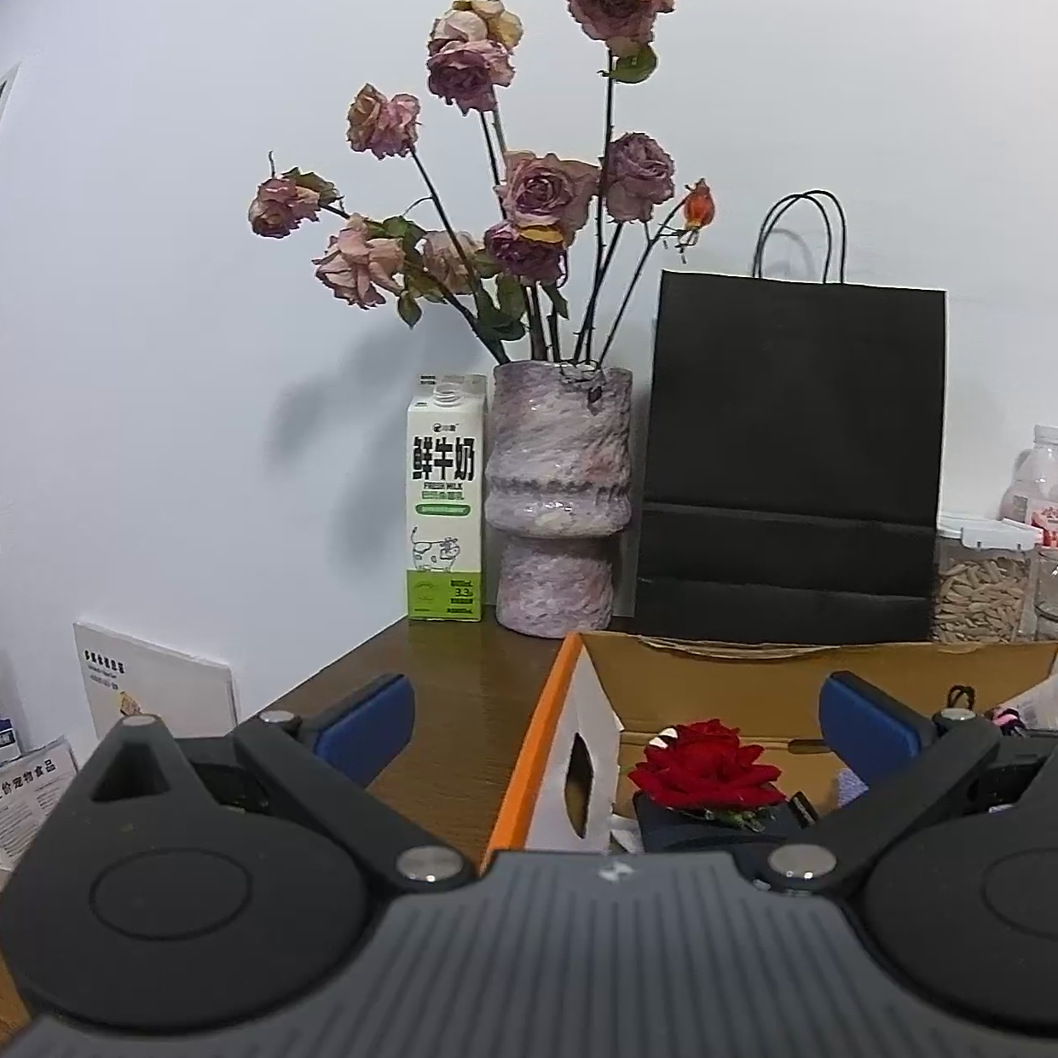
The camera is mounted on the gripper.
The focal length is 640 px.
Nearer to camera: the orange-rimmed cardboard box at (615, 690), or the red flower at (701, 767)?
the red flower
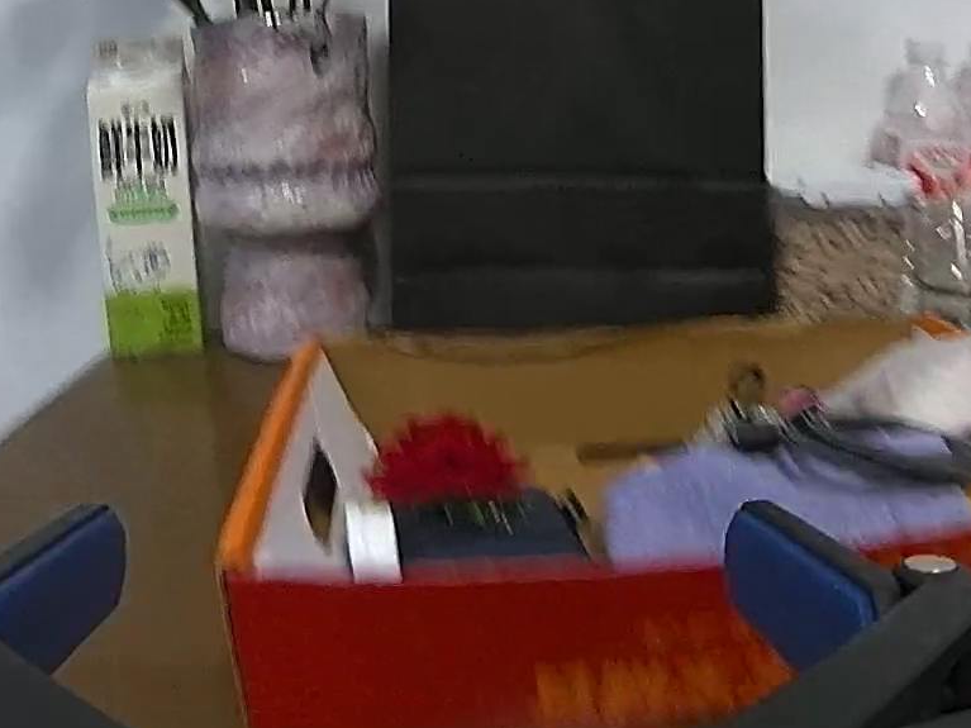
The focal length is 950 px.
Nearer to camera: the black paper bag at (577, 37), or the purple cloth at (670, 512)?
the purple cloth
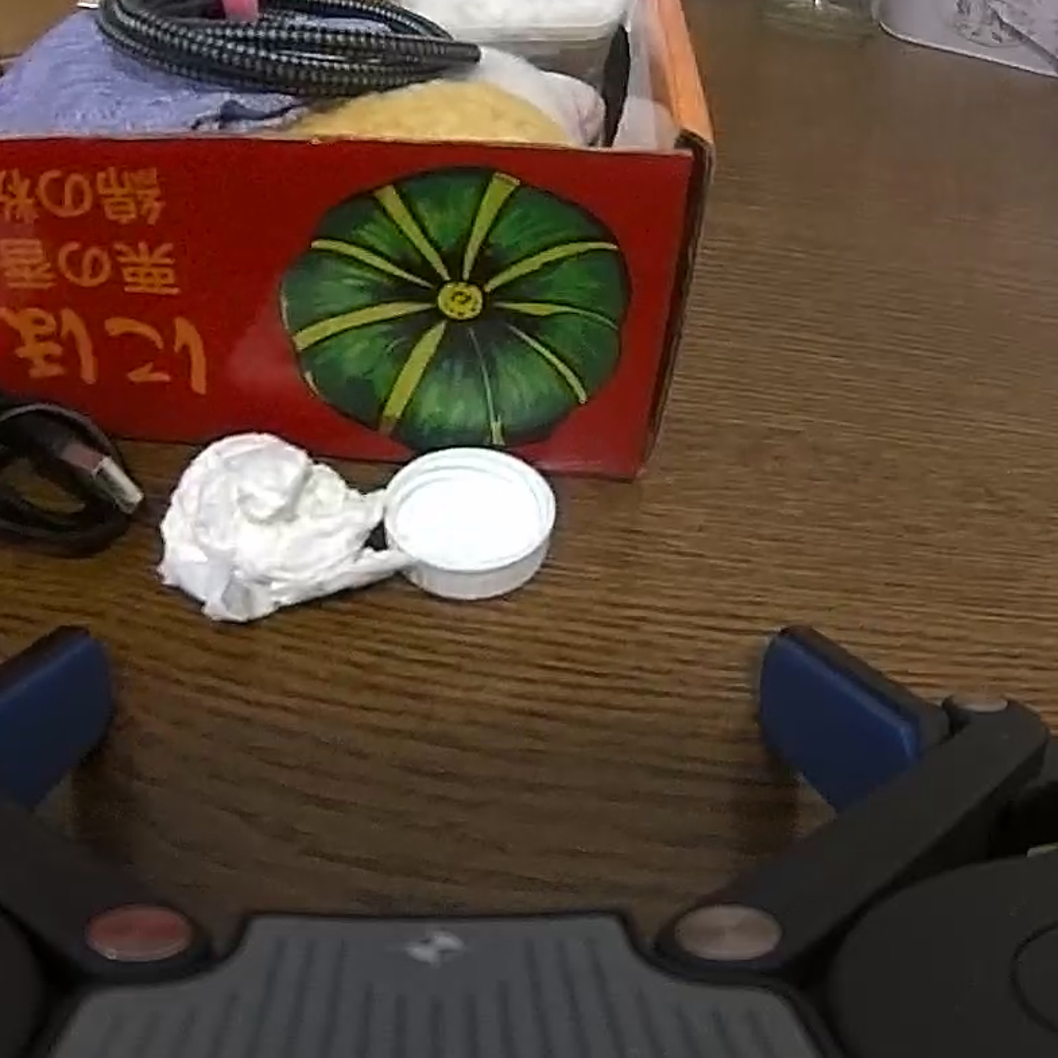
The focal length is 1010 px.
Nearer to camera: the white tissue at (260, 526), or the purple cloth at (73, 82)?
the white tissue
